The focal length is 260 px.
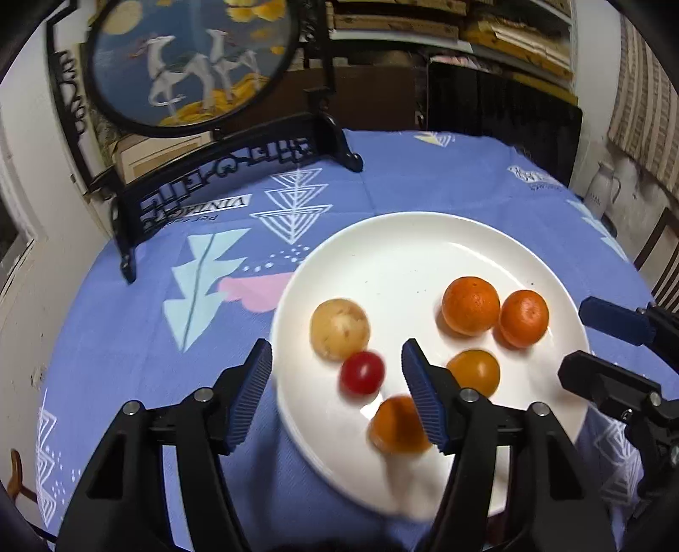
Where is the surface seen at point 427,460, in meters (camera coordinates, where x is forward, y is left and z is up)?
(0.127, -0.057, -0.113)

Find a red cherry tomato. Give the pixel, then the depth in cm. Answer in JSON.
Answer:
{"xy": [361, 373], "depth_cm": 14.7}

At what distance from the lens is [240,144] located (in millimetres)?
324

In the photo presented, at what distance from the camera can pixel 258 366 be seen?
3.88 inches

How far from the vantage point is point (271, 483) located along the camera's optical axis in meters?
0.13

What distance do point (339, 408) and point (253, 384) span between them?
0.272ft

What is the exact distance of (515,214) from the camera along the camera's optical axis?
0.954ft

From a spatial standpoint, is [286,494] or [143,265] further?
[143,265]

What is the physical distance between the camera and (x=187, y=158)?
28.8 centimetres

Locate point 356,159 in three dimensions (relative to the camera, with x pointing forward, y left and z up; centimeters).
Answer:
(37.6, -3.1, 18.6)

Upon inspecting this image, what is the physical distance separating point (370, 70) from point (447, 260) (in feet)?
3.24

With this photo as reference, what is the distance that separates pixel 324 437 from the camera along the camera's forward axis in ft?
0.42

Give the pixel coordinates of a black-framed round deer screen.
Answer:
(190,64)

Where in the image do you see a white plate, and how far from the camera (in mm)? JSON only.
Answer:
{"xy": [407, 246], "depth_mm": 240}

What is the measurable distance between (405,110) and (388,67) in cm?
20.9

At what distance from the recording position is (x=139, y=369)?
0.18m

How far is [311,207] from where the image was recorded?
323 millimetres

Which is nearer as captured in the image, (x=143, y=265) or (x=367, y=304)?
(x=367, y=304)

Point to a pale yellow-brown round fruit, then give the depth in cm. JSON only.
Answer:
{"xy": [339, 328], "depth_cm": 16.1}

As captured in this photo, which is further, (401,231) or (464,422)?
(401,231)

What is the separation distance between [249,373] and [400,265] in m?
0.18
